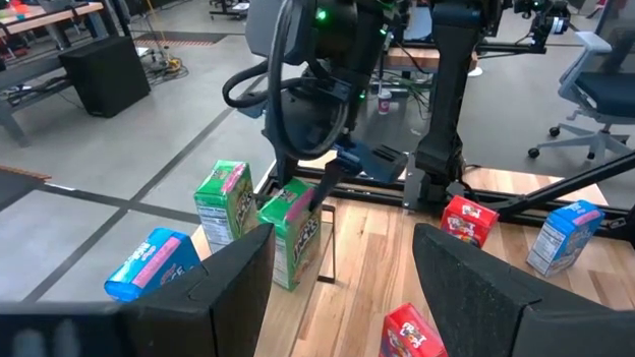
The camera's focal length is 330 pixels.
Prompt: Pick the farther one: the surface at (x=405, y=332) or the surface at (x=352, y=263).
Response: The surface at (x=352, y=263)

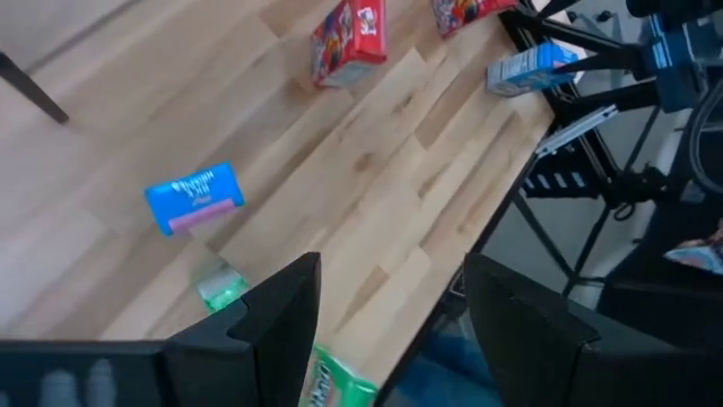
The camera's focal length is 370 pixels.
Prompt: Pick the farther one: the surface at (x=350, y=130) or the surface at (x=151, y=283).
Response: The surface at (x=350, y=130)

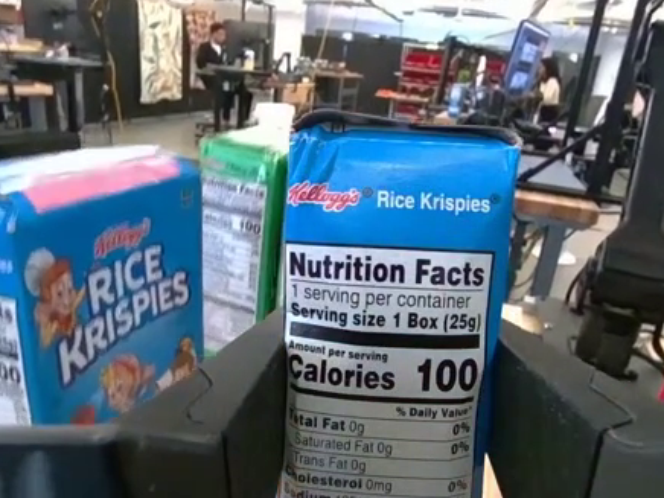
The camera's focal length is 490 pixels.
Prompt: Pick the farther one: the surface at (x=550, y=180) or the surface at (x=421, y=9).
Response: The surface at (x=421, y=9)

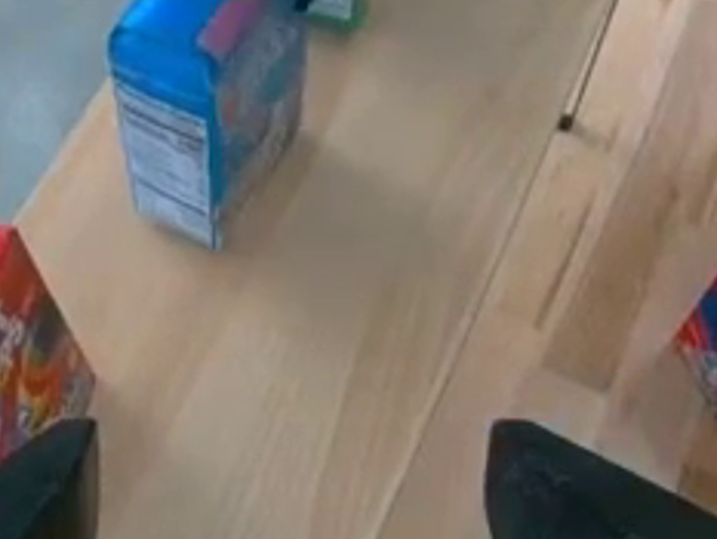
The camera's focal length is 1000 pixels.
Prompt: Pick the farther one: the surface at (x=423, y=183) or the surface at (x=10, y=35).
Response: The surface at (x=10, y=35)

